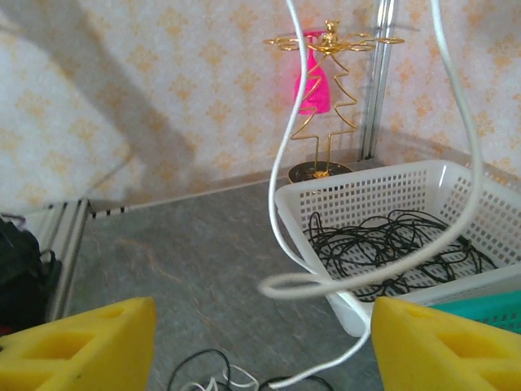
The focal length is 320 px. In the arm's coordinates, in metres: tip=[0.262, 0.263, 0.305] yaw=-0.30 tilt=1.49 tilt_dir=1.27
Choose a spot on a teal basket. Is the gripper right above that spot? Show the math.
Teal basket: pixel (498, 309)
Where the gripper would land: below the picture
Offset right in the picture ≈ 0.230 m
Offset up in the picture ≈ 0.147 m
Picture right, in the arm's axes = (cos(yaw), sin(yaw)) = (cos(-0.30), sin(-0.30)) = (0.955, -0.296)
Picture up, in the arm's axes = (-sin(yaw), cos(yaw)) = (0.296, 0.955)
Move = offset right × picture right + offset up × picture up = 0.230 × (0.955, -0.296) + 0.147 × (0.296, 0.955) = (0.263, 0.072) m
Goal = tip + move = (0.262, 0.263) + (0.263, 0.072) = (0.525, 0.335) m
Distance to move = √(0.263² + 0.072²) = 0.273 m
Lined up (within 0.02 m)? 0.273 ≥ 0.02, so no
